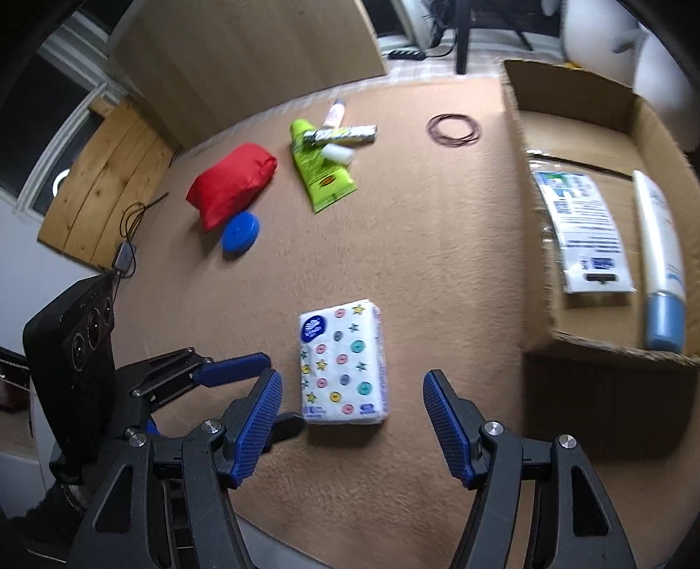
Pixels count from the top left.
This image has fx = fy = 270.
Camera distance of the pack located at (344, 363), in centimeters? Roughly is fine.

around 16 centimeters

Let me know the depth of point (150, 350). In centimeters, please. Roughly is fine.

around 31 centimeters

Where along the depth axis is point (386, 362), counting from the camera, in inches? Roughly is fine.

around 7 inches

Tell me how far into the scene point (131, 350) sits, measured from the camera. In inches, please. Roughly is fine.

around 14 inches

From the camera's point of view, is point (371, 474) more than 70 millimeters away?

yep

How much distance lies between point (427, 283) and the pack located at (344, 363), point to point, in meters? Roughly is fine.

around 0.08 meters

